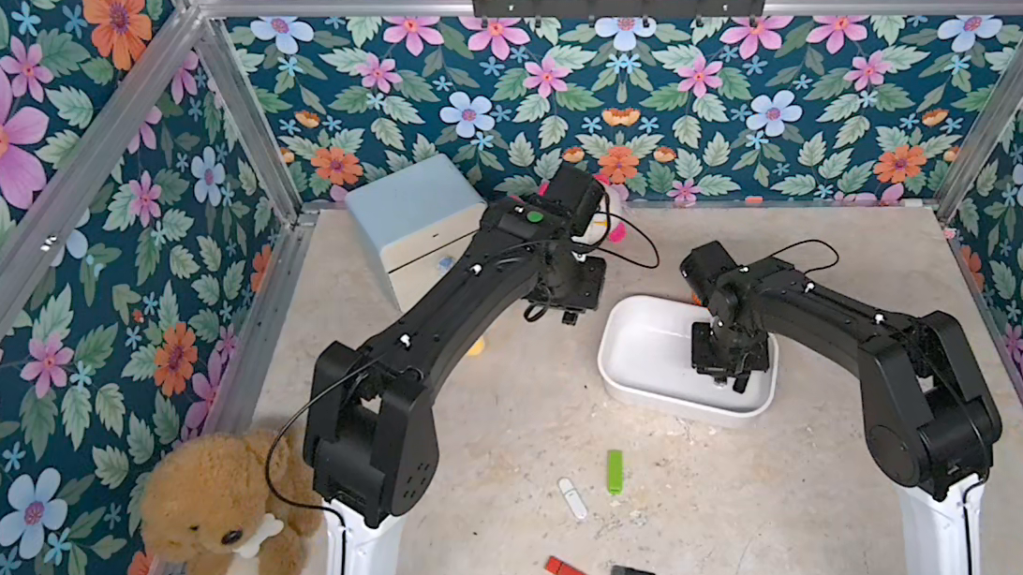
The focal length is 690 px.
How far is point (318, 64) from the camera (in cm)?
104.4
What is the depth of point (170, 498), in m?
0.691
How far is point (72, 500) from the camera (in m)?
0.764
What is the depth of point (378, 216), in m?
1.013
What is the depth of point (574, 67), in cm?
106.2
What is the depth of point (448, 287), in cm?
59.0
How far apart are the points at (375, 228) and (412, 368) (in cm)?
51.6
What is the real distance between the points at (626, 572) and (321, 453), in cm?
44.9
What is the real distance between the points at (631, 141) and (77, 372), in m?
0.834
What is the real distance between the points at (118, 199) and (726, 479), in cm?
84.7
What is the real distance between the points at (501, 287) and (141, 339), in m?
0.568
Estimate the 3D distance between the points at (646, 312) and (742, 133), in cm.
37.0
